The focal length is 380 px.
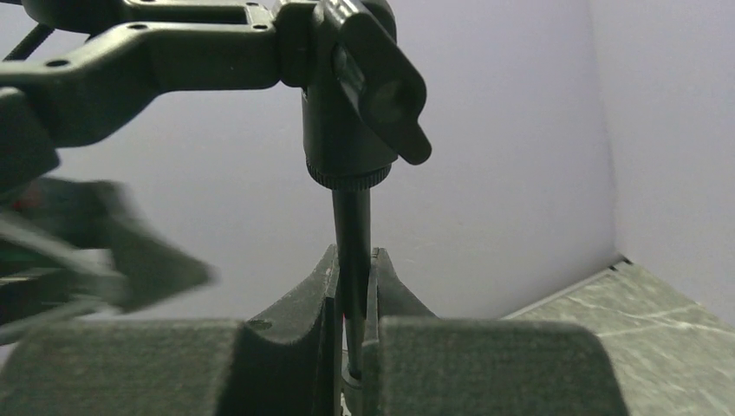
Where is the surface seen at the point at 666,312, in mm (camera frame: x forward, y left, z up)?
(560, -441, -160)

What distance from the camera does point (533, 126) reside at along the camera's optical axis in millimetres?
577

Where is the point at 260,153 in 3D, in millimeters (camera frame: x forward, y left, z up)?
(517, 157, 72)

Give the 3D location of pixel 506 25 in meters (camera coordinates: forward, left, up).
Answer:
(0.512, -0.181, 0.248)

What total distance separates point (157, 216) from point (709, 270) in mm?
773

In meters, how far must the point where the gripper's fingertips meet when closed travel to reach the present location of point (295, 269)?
0.473

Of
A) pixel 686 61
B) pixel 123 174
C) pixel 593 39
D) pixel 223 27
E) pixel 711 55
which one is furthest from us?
pixel 593 39

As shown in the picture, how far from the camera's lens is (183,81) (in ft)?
0.295

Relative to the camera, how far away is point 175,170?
50.5 cm

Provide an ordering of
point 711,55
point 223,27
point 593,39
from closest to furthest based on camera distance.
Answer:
1. point 223,27
2. point 711,55
3. point 593,39

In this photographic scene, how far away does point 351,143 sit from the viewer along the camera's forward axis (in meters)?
0.098

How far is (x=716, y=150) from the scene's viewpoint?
1.430 ft

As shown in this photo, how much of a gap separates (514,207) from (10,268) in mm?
605

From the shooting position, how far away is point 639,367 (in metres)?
0.510

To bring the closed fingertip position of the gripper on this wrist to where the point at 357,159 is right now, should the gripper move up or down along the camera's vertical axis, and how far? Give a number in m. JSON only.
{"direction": "up", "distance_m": 0.031}

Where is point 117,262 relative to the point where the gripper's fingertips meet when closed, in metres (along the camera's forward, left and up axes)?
(0.106, 0.170, -0.020)

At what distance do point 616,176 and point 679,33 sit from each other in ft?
0.860

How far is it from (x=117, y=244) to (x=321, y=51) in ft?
0.804

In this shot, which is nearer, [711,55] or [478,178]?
[711,55]

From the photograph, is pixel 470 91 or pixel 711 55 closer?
pixel 711 55

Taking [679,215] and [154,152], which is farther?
[679,215]

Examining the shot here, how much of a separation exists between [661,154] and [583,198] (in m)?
0.147

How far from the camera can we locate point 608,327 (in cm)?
57.7

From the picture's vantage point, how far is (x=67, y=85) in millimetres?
75

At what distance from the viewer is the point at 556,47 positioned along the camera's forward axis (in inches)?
21.13

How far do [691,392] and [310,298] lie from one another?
1.941 ft

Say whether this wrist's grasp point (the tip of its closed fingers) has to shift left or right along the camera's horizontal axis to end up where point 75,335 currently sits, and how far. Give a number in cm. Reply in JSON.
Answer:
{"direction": "left", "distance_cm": 2.1}
